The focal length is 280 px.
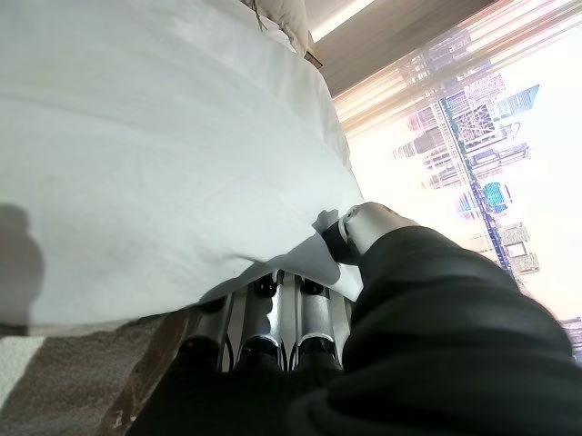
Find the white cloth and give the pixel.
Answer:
(155, 145)

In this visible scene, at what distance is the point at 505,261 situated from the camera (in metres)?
2.25

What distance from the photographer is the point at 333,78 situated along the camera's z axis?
9.116 ft
